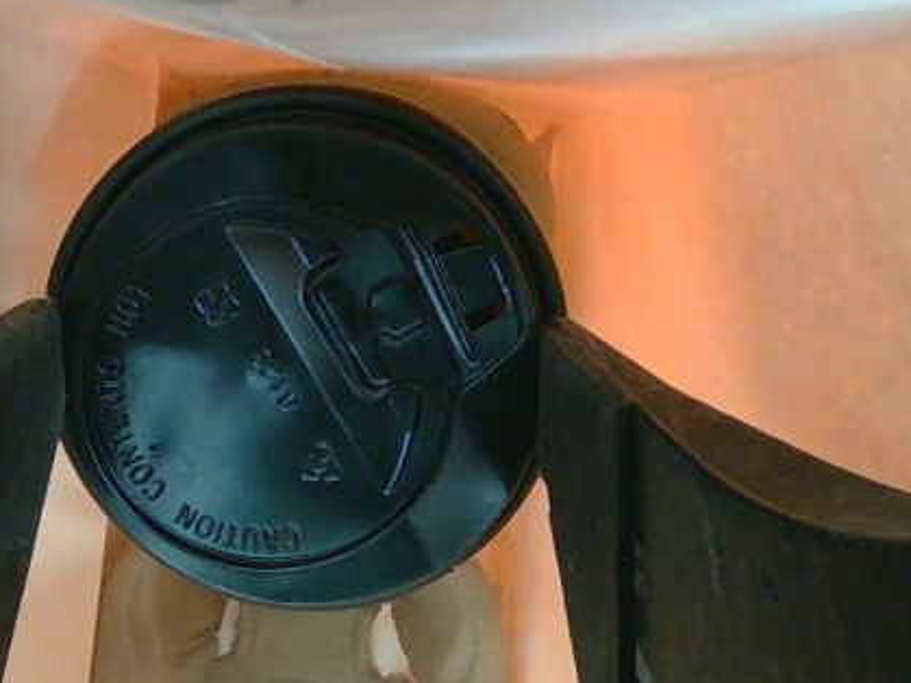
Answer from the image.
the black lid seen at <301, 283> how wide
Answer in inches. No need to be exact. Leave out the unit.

3

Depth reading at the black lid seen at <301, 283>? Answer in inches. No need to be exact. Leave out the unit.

6

